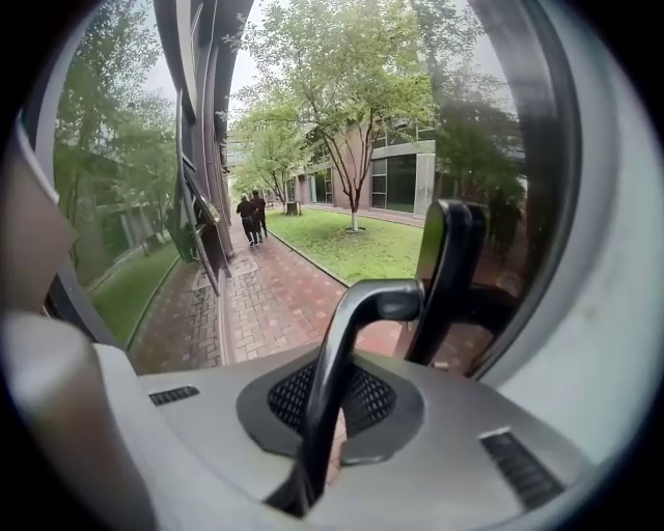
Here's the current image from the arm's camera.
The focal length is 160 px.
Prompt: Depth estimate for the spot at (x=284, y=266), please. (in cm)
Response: 270.3

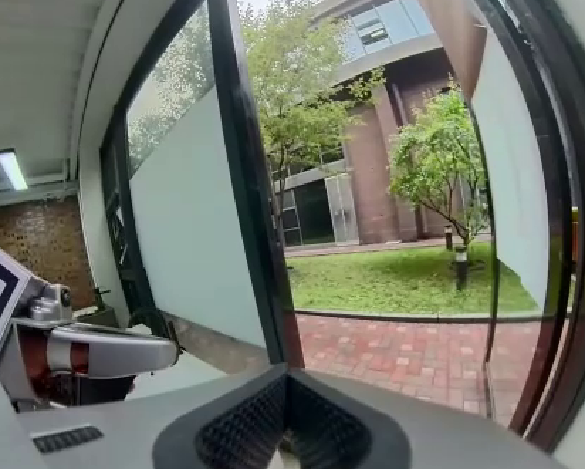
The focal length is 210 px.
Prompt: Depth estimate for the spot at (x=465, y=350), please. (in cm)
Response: 123.9

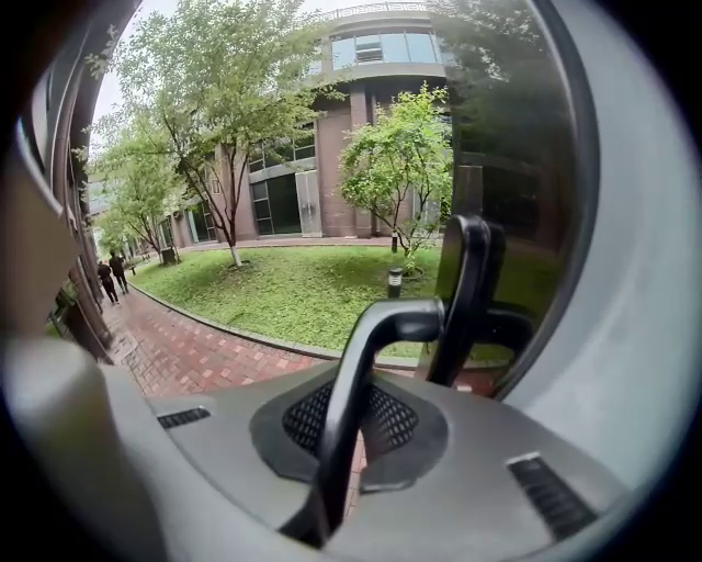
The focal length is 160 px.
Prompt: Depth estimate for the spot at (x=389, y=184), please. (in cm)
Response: 172.4

